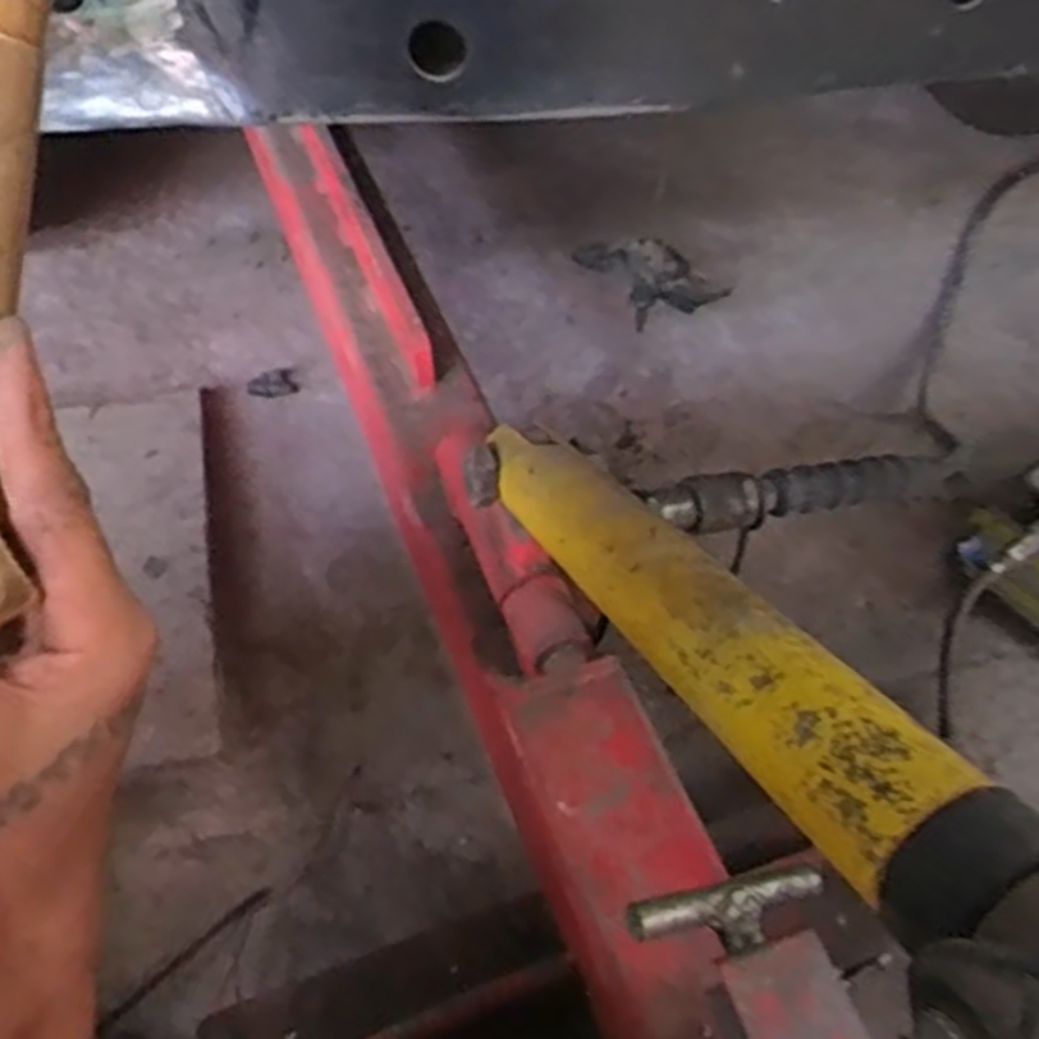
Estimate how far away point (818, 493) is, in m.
0.601
